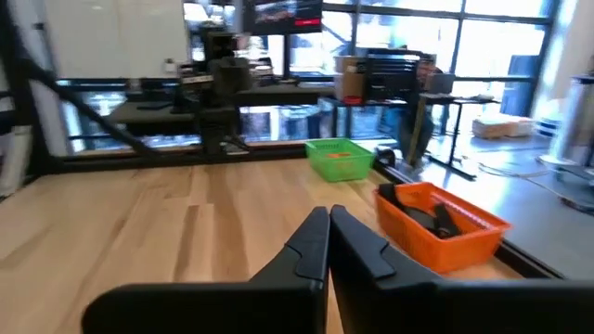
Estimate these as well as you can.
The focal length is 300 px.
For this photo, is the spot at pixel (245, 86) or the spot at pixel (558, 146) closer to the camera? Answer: the spot at pixel (245, 86)
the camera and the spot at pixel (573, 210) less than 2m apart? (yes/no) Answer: no
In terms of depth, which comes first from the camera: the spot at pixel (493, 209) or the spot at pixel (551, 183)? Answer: the spot at pixel (493, 209)
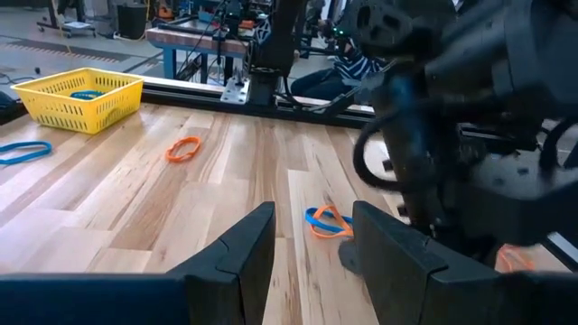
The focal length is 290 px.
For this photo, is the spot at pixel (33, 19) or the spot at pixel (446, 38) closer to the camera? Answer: the spot at pixel (446, 38)
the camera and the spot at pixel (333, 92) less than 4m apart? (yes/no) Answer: yes
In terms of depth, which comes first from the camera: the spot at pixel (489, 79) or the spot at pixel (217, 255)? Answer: the spot at pixel (217, 255)
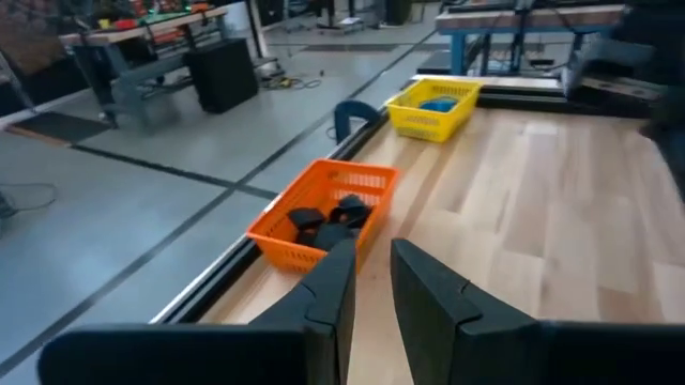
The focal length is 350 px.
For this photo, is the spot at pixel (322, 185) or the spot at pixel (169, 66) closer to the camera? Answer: the spot at pixel (322, 185)
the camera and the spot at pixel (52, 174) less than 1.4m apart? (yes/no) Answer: no
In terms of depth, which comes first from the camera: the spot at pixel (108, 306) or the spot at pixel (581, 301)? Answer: the spot at pixel (581, 301)
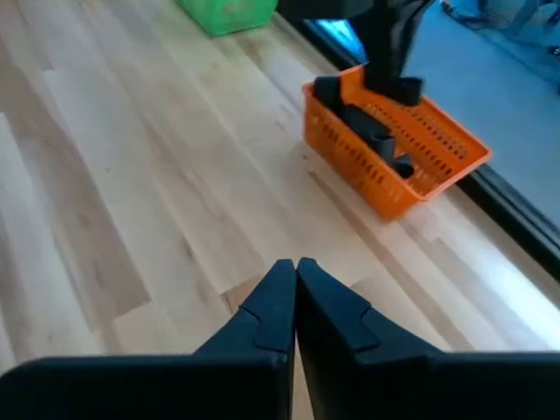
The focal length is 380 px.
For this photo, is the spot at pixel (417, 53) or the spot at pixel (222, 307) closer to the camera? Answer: the spot at pixel (222, 307)
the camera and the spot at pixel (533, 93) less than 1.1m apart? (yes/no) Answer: no
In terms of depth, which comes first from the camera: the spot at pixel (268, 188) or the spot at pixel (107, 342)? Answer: the spot at pixel (107, 342)
